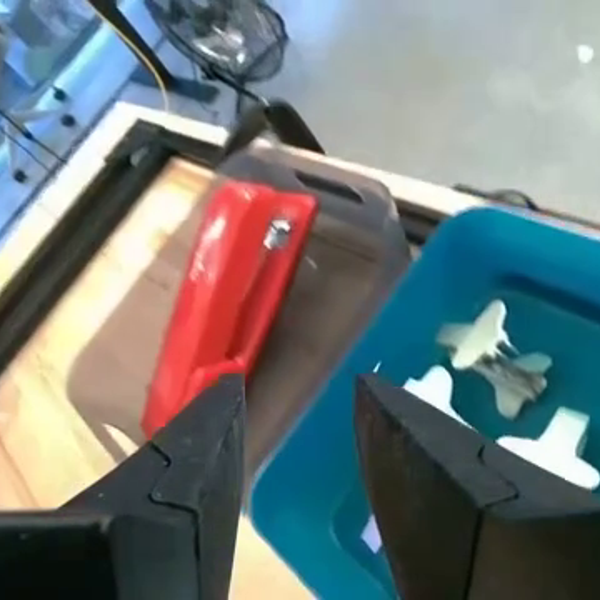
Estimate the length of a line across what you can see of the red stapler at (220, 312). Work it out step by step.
Physical span ≈ 6.0 cm
Opposite edges: (177, 296), (267, 330)
Span in the image = √((267 - 177)² + (330 - 296)²) = 96 px
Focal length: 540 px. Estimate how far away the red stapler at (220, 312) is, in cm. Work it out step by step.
Depth = focal length · physical span / span in the image = 540 · 6.0 / 96 = 33.8 cm
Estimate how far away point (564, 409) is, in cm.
23.9
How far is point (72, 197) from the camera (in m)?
0.608
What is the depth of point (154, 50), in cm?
254.8
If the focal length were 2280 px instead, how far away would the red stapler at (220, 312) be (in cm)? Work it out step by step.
Depth = focal length · physical span / span in the image = 2280 · 6.0 / 96 = 142.5 cm
